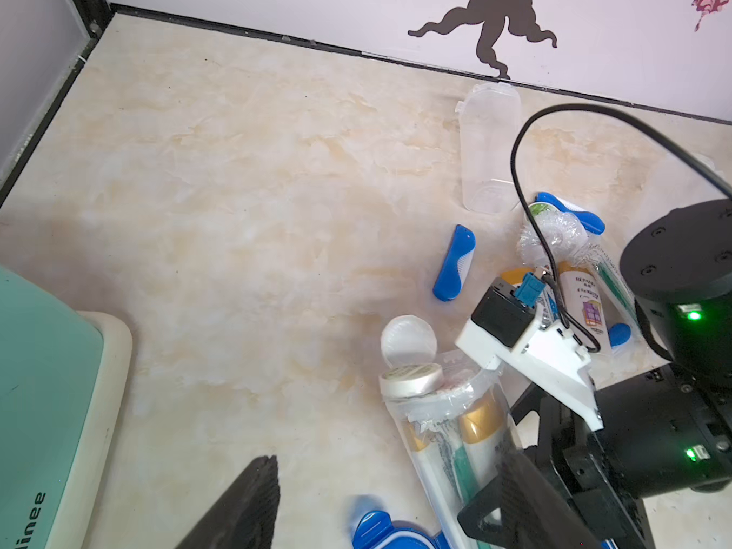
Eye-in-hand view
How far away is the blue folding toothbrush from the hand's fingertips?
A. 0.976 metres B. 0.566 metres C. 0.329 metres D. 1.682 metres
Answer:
C
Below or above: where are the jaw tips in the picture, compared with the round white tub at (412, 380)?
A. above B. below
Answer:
B
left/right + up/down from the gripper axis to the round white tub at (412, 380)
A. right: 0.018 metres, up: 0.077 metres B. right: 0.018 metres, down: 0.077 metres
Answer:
B
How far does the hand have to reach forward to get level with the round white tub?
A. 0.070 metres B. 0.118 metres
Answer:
B
